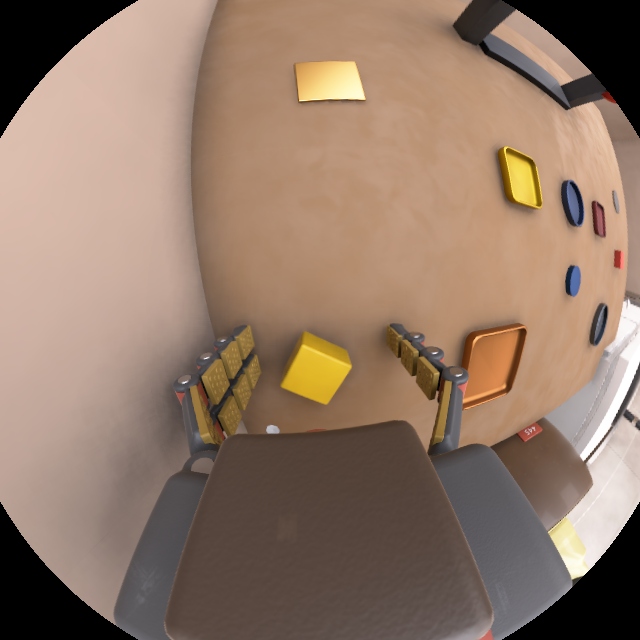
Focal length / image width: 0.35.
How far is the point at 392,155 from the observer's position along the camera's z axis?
0.433ft

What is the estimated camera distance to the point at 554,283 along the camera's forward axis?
16.5cm

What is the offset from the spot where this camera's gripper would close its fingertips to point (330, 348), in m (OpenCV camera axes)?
(0.007, 0.000, -0.003)

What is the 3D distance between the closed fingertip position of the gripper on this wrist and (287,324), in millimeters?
32

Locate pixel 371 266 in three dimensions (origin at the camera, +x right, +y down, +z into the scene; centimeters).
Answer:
(3.9, -4.0, 16.0)

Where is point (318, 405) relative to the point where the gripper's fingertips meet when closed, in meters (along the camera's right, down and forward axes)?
(-0.002, 0.059, 0.030)

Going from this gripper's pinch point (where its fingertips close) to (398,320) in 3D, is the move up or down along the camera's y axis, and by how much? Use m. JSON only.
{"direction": "up", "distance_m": 0.021}

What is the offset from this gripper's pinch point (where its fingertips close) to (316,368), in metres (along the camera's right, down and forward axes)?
(-0.003, 0.013, -0.015)

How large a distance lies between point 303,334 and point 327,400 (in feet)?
0.177

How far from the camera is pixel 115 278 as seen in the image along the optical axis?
7.0 centimetres

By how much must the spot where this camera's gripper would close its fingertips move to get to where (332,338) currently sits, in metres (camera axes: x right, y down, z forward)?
(0.009, -0.007, 0.009)

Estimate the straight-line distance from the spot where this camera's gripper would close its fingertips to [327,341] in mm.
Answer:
10

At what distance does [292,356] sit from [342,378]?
0.041 m

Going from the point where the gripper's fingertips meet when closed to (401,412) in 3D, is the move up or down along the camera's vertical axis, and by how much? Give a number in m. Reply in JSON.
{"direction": "down", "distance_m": 0.074}

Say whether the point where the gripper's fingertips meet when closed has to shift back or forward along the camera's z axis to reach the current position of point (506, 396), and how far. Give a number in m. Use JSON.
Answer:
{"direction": "forward", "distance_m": 0.044}

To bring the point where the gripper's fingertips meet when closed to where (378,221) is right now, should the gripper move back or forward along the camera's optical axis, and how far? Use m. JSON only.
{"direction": "back", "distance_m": 0.018}

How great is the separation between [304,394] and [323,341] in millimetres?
43

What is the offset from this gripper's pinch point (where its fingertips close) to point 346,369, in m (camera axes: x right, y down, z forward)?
(0.018, 0.014, -0.014)

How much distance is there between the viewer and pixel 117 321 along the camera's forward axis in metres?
0.071

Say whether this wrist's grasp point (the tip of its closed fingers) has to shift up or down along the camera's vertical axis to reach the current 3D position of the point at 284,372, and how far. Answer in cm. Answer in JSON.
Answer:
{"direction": "down", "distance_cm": 1.9}
